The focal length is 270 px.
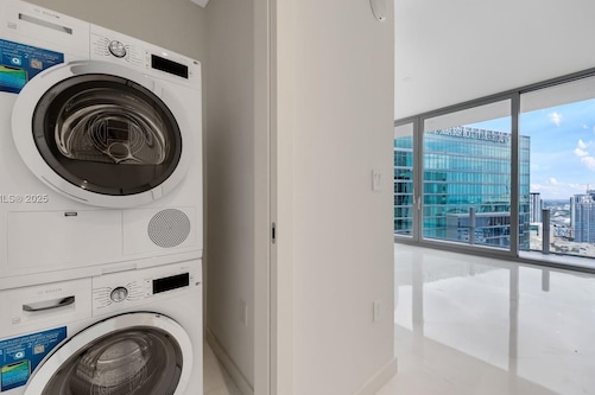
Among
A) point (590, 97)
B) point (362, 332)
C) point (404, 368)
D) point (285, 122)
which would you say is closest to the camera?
point (285, 122)

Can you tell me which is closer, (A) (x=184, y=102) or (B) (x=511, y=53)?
(A) (x=184, y=102)

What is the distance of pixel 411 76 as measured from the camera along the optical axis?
12.6 feet

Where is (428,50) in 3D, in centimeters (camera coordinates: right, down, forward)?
(140, -161, 310)

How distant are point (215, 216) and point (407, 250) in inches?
174

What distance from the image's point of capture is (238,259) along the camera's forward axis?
5.02ft

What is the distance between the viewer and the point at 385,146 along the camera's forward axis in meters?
1.57

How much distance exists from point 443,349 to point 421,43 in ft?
9.35

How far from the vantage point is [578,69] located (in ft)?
12.3

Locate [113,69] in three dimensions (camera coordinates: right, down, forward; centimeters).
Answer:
(-64, -44, 88)

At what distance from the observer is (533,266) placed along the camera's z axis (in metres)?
4.17

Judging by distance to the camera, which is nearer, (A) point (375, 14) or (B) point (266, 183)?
(B) point (266, 183)

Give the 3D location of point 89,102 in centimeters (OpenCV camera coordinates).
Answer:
(-72, -33, 87)

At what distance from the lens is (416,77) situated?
387cm

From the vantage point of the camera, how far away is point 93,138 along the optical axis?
89 cm

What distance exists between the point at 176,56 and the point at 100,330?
3.44ft

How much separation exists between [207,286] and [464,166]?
506 centimetres

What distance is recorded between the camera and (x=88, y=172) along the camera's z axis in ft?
2.81

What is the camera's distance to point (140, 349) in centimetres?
99

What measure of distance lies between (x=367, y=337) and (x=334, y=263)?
20.5 inches

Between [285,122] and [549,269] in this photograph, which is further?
[549,269]

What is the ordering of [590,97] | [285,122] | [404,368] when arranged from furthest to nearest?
[590,97], [404,368], [285,122]

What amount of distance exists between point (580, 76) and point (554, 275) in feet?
8.51
